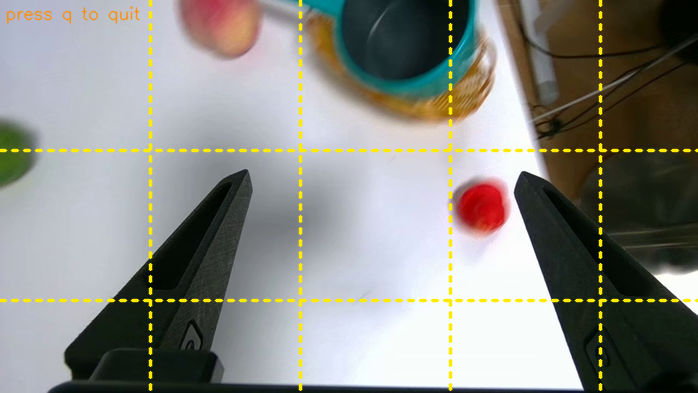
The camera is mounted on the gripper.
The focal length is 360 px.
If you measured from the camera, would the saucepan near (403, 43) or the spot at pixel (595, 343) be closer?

the spot at pixel (595, 343)

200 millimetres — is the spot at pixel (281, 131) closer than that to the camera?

no

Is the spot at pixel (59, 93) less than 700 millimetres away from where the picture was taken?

yes

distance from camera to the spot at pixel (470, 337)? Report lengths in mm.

325 millimetres

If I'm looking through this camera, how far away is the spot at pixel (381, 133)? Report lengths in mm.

351 millimetres

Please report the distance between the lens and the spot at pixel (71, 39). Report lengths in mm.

354 millimetres

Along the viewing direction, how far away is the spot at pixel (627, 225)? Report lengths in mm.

1090 millimetres

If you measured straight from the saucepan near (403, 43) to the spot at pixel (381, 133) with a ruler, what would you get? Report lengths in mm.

85 millimetres

